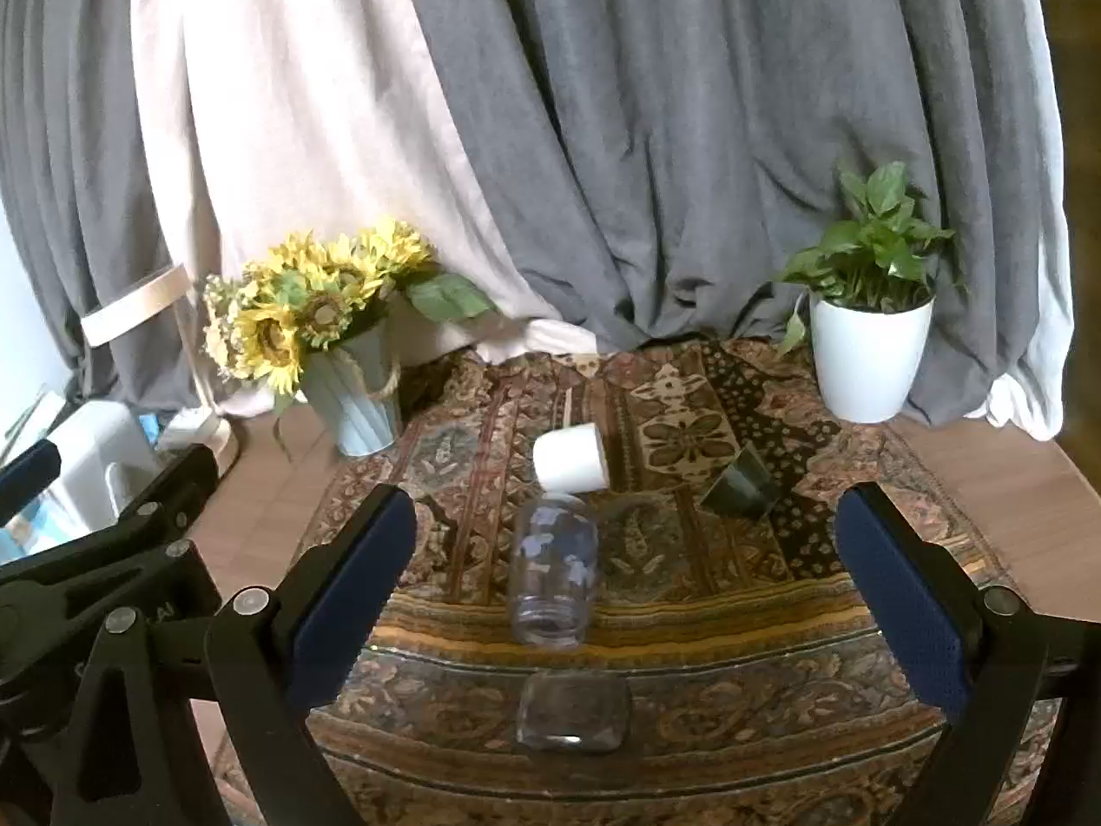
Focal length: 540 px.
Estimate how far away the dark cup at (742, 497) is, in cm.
48.1
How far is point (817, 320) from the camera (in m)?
0.534
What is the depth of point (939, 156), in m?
0.458
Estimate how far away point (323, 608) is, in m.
0.069
